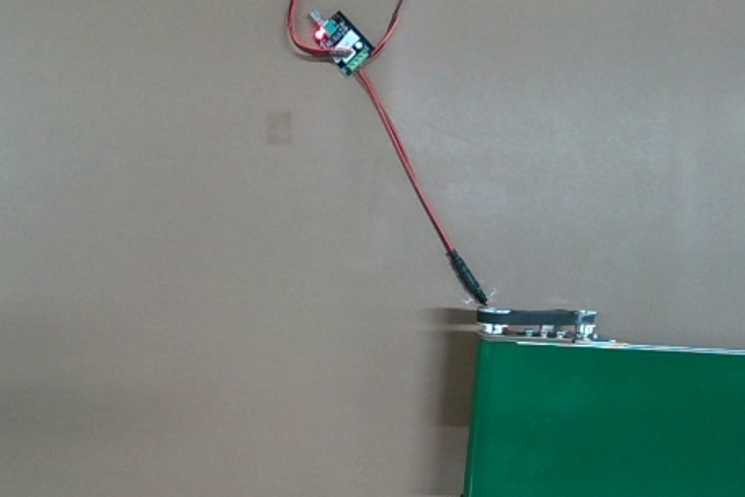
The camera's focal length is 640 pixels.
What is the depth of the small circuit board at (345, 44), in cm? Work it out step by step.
Actual span: about 6.5 cm
Endpoints: (316, 11), (362, 64)
Span in the image = sqrt((362 - 316)^2 + (64 - 11)^2) = 70 px
Distance from the camera = focal length * actual span / span in the image = 640 * 6.5 / 70 = 59.4 cm
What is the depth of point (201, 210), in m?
0.59
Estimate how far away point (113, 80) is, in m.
0.57
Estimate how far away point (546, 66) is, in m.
0.60
